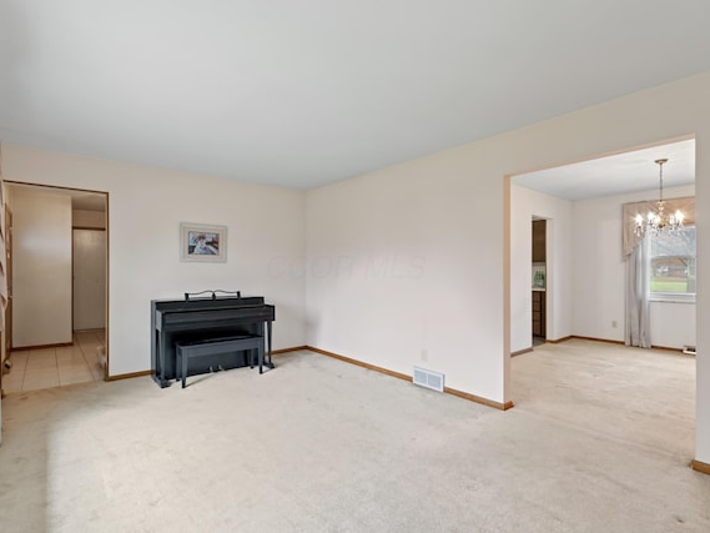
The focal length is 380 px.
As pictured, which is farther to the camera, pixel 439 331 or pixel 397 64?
pixel 439 331

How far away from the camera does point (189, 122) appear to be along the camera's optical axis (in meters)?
3.01

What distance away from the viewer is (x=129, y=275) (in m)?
4.17

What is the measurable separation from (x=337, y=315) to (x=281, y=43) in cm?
371

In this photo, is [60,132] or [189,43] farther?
[60,132]

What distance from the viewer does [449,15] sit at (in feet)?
5.78

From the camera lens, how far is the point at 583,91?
2554 millimetres

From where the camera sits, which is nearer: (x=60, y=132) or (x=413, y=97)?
(x=413, y=97)

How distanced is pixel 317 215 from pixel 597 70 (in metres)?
3.83

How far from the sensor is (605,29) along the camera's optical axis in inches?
73.8

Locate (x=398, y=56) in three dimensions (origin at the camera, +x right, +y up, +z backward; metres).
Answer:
(0.24, 1.16, -2.10)

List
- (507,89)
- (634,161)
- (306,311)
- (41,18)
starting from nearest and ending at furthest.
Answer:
(41,18) → (507,89) → (634,161) → (306,311)

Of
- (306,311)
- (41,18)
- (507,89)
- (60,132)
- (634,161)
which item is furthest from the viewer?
(306,311)

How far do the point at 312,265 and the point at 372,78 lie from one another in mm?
3548

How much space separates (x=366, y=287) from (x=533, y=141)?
8.06 feet

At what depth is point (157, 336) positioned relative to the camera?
417 cm

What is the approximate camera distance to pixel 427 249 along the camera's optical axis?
4011mm

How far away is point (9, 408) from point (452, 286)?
13.5ft

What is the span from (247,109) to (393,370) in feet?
10.2

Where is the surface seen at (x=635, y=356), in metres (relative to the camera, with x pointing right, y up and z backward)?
(3.90, -1.25, -5.38)

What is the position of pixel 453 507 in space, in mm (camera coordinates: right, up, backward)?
(506, -1243, -1967)

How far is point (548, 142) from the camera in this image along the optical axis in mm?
3058

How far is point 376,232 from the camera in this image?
15.2 feet
